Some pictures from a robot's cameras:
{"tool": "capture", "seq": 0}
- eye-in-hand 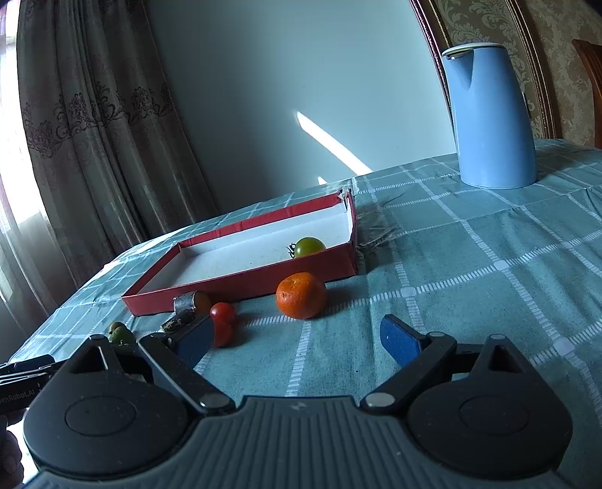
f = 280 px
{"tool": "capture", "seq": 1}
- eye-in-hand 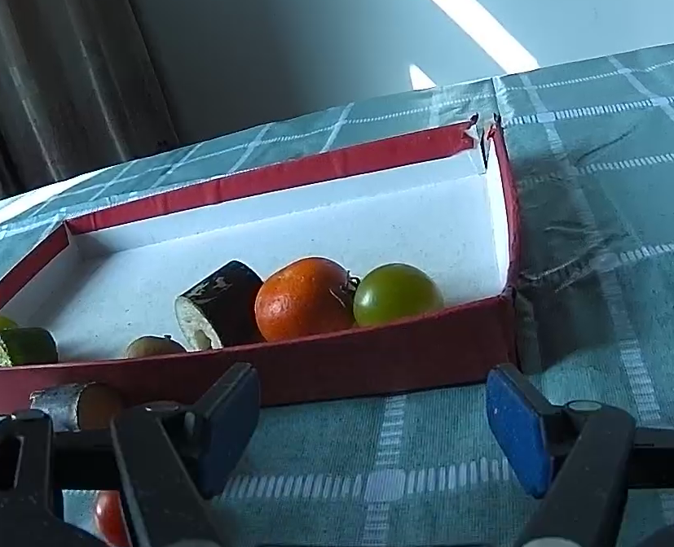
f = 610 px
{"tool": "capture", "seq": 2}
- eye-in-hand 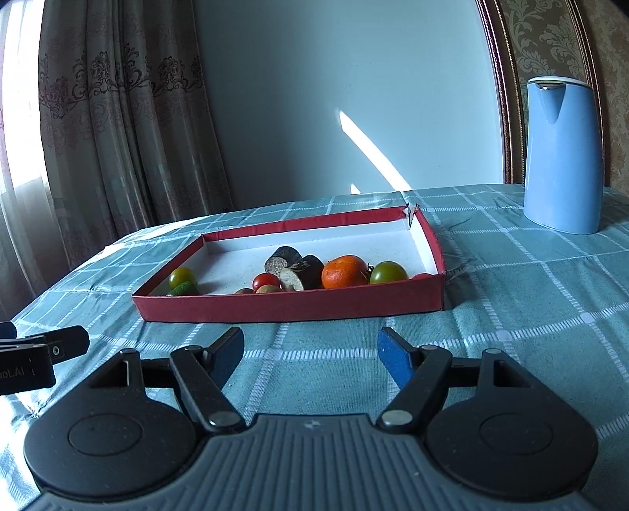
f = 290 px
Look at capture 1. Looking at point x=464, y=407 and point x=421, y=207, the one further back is point x=421, y=207.
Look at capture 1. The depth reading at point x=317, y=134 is 21.9 inches.
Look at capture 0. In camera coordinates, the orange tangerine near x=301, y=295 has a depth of 9.0 inches.
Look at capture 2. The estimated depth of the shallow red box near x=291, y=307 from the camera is 9.5 inches.
